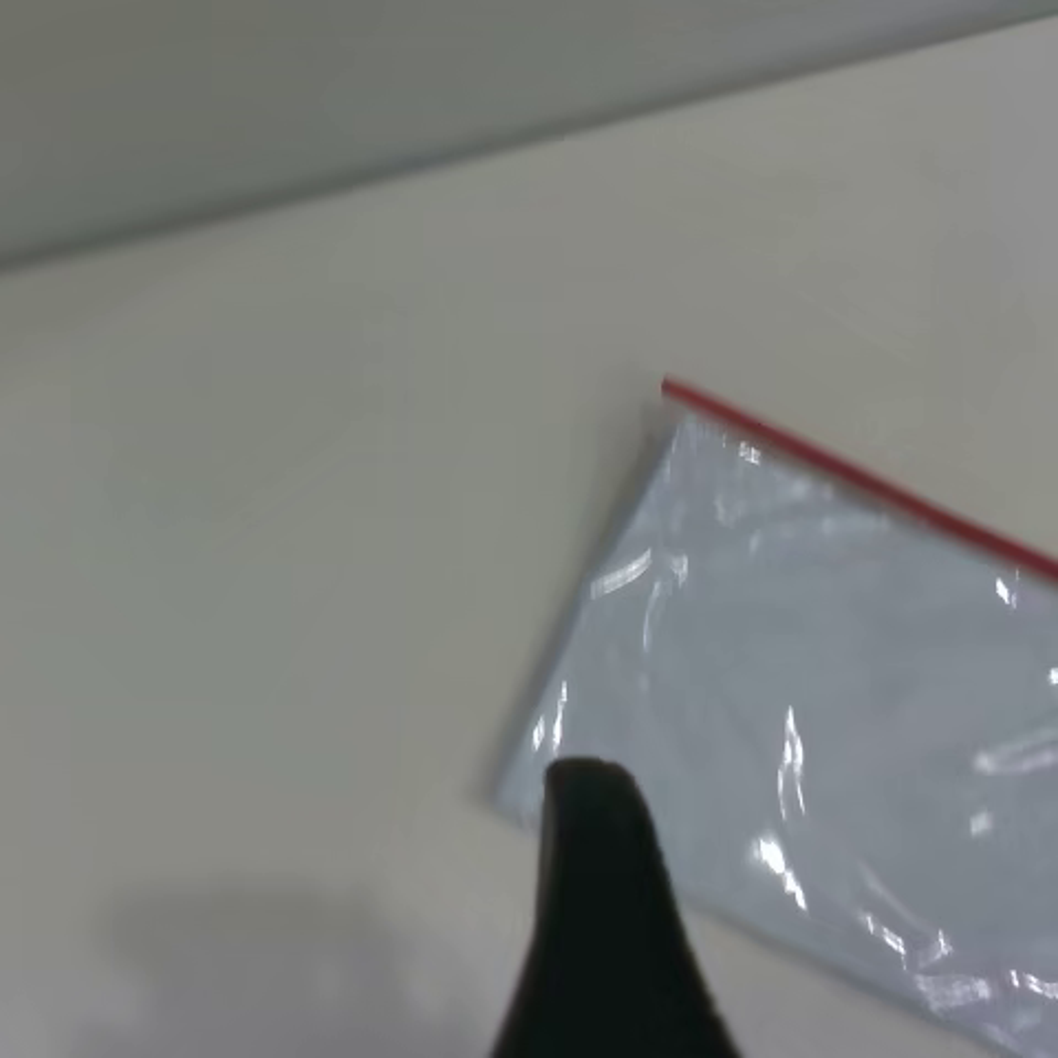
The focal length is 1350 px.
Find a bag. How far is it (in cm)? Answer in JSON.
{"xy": [818, 662], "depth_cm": 65.7}
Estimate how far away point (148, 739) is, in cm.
64.0
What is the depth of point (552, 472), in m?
0.684
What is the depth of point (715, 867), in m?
0.630
